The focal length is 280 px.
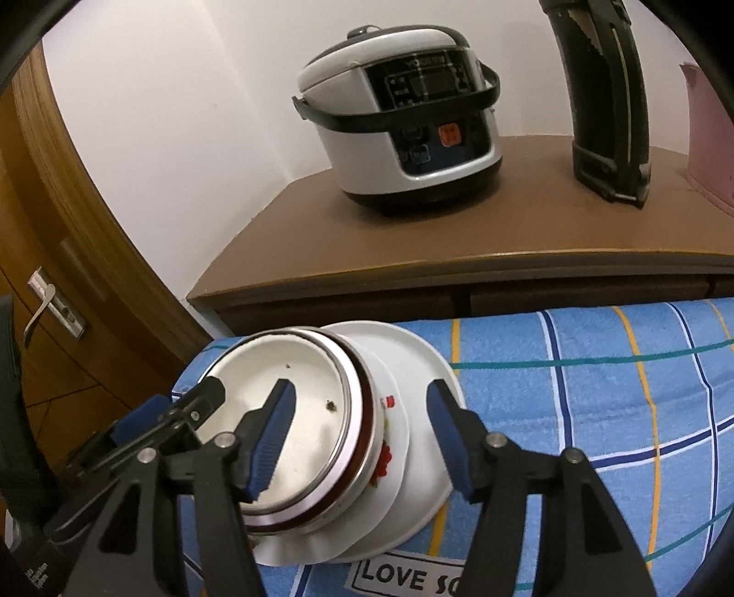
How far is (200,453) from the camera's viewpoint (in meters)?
0.07

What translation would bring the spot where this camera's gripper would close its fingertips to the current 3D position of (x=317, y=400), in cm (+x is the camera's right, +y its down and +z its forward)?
(-2.8, 2.0, 5.1)

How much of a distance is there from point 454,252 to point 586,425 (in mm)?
172

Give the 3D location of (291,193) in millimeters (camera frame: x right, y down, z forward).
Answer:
(-140, -253, 537)

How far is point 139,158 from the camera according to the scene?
26.4 centimetres

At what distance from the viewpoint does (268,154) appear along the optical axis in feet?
1.76

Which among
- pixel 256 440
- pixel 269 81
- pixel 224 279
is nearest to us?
pixel 256 440

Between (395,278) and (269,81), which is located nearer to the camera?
(395,278)

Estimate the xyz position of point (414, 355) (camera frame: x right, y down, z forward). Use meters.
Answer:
(0.044, 0.032, 0.220)

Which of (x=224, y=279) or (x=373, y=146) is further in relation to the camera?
(x=224, y=279)

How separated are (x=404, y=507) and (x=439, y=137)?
0.958 ft

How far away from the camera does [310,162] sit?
1.868 ft

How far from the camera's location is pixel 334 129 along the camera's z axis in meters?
0.22

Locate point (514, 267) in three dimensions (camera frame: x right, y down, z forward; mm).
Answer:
(129, -39, 206)

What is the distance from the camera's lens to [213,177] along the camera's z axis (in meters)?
0.40

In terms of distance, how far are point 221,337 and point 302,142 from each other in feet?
1.47

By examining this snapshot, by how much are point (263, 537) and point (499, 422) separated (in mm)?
171

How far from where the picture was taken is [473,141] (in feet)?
0.72

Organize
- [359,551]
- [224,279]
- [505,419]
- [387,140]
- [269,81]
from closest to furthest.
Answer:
[359,551] → [505,419] → [387,140] → [224,279] → [269,81]

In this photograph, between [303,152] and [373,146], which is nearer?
[373,146]

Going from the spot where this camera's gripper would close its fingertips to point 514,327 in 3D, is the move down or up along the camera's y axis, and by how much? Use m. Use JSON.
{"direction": "up", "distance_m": 0.026}

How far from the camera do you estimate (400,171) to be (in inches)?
9.36

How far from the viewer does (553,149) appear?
32.4 centimetres

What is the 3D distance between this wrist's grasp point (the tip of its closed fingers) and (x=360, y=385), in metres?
0.003

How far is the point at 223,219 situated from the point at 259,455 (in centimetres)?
46.8

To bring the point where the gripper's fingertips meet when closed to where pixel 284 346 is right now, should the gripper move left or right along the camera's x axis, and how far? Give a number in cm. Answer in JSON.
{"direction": "left", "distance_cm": 4.7}

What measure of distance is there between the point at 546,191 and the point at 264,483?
0.35m
